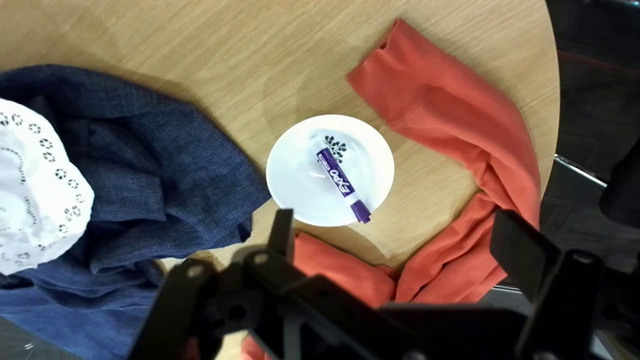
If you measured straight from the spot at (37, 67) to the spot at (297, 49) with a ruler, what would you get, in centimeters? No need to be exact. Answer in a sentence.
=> A straight line from the spot at (37, 67) to the spot at (297, 49) would be 27 centimeters long.
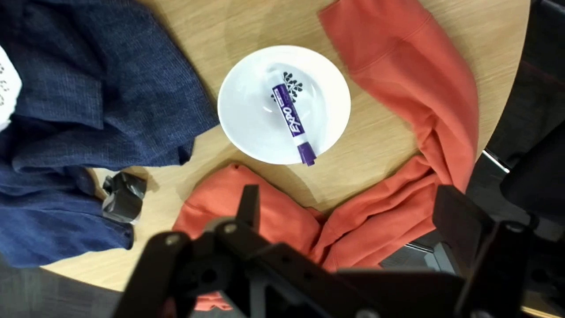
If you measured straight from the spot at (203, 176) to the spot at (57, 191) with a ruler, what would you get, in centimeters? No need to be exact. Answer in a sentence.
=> A straight line from the spot at (203, 176) to the spot at (57, 191) would be 21 centimeters long.
